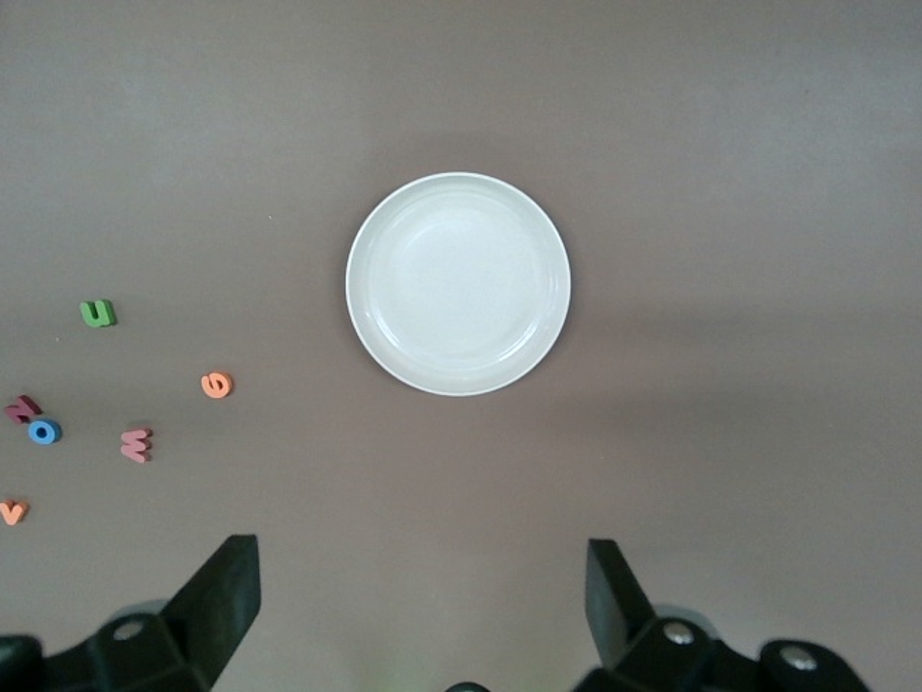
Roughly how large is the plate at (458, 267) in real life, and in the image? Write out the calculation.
Real size: about 19.8 cm
Edge pixels: (346, 284), (569, 284)
Apparent size = 569 - 346 = 223 px
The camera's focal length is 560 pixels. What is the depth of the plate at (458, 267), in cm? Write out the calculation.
Distance = focal length * real size / apparent size = 560 * 19.8 / 223 = 49.7 cm
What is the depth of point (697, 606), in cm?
61.2
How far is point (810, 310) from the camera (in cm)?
52.4
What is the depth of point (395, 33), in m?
0.461
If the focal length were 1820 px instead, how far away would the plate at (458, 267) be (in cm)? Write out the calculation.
Distance = focal length * real size / apparent size = 1820 * 19.8 / 223 = 161.6 cm
